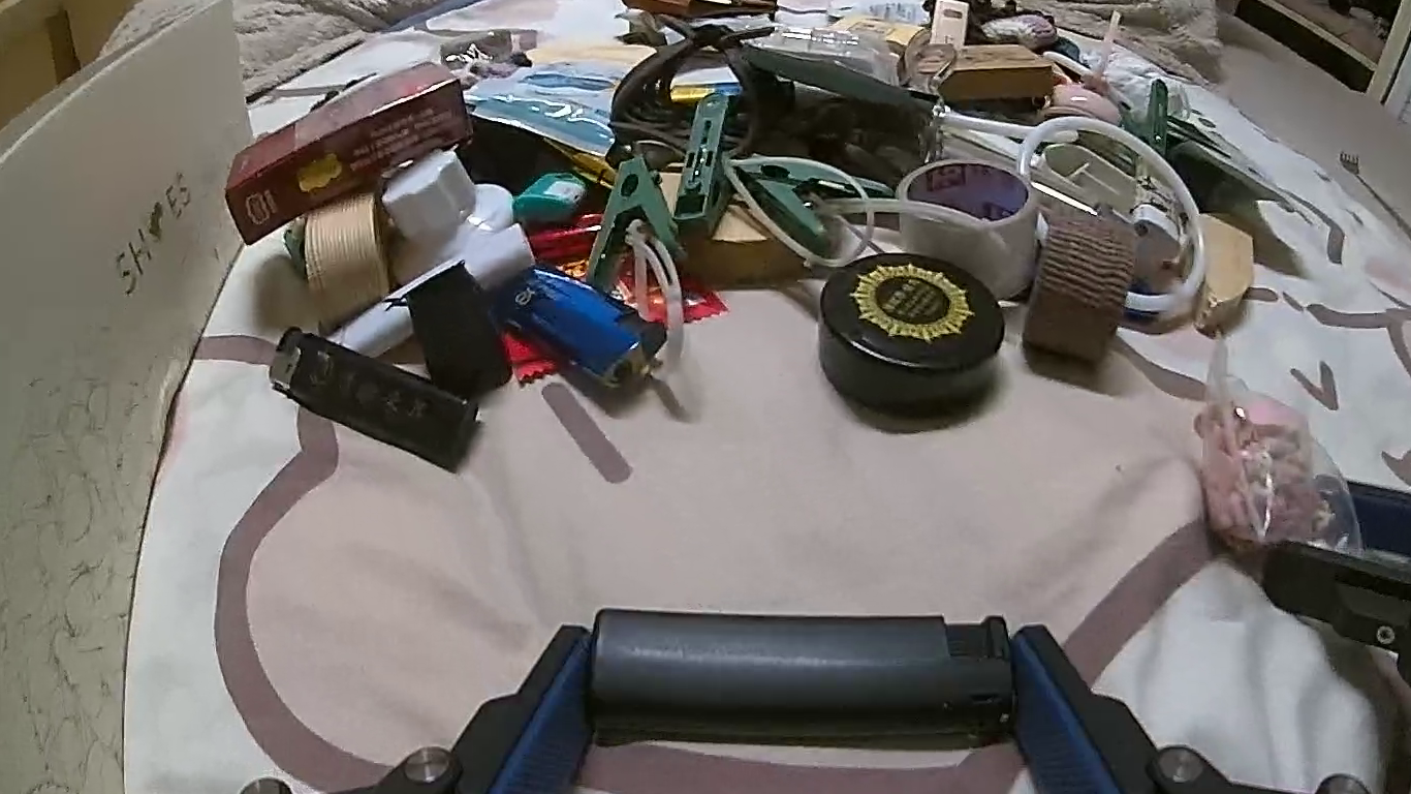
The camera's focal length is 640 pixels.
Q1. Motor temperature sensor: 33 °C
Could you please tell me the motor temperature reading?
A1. The motor temperature reading is 33 °C.

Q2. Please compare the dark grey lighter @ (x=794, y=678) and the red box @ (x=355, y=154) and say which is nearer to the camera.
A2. I'd say the dark grey lighter.

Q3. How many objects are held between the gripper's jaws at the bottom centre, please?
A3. There is one object held between the jaws.

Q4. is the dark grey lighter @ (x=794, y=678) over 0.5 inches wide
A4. yes

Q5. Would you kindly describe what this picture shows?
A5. A gripper holds a dark grey cylindrical object above a patterned cloth, with a jumble of small household items piled up behind it.

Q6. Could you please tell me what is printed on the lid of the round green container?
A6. The container is black, with a yellow sunburst-like emblem.

